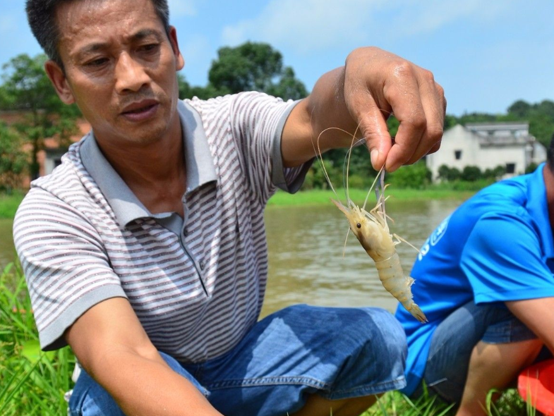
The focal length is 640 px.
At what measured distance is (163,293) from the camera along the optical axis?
85.3 inches

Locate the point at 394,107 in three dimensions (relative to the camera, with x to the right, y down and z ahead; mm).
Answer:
(283, -242, 1515)

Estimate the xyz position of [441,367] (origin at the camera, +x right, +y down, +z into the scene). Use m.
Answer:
(0.75, 0.73, 2.84)

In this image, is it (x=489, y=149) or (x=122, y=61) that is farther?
(x=489, y=149)

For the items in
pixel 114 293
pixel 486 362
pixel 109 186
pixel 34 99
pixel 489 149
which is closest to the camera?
pixel 114 293

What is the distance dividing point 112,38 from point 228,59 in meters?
55.9

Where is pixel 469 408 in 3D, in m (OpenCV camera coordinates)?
(0.85, 0.89, 2.71)

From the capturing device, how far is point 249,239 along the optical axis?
2.46 m

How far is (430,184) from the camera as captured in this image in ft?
153

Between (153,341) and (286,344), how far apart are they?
490 millimetres

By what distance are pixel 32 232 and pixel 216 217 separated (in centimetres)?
61

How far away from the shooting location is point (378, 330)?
2.41m

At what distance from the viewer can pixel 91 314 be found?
1.80m

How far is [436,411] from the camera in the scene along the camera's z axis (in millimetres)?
2973

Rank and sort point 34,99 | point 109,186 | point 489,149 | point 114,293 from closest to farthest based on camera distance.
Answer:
point 114,293, point 109,186, point 34,99, point 489,149

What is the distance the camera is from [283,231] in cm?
1419

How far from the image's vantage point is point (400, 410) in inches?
120

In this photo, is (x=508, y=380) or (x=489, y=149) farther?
(x=489, y=149)

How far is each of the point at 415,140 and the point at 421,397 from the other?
1928mm

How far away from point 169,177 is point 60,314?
700 mm

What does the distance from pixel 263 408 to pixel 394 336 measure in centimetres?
58

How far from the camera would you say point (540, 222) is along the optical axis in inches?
108

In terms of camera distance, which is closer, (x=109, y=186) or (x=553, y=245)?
(x=109, y=186)
